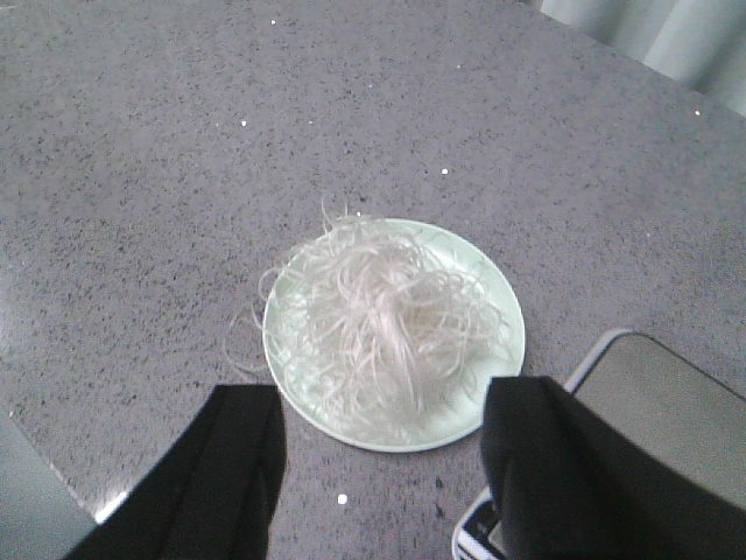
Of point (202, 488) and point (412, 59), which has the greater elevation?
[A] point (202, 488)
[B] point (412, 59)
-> A
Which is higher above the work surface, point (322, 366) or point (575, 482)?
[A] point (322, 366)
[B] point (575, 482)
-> B
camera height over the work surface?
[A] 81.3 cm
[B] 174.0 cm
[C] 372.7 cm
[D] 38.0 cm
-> D
